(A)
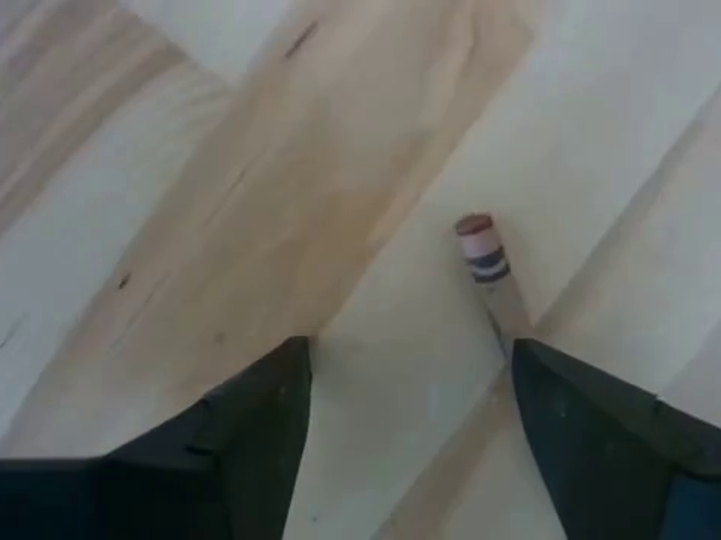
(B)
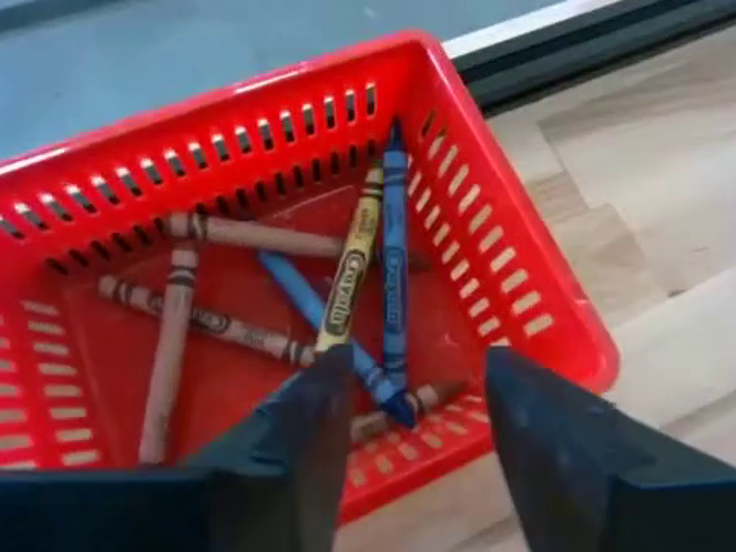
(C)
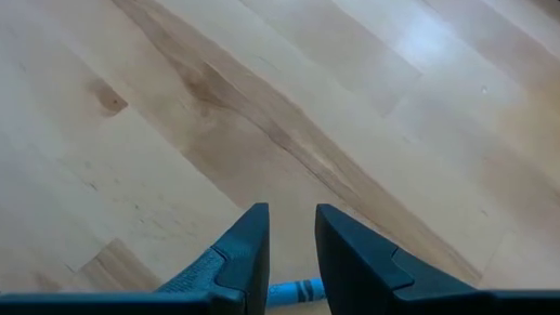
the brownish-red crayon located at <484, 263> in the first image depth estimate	11cm
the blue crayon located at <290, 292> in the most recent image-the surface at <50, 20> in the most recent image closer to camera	the blue crayon located at <290, 292> in the most recent image
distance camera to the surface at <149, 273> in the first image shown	10cm
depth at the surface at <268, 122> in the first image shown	10cm
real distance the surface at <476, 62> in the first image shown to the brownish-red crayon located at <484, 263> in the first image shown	4cm
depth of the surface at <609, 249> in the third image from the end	12cm
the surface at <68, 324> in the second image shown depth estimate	17cm
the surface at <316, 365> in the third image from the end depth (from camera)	11cm
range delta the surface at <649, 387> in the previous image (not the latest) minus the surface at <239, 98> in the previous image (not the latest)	4cm
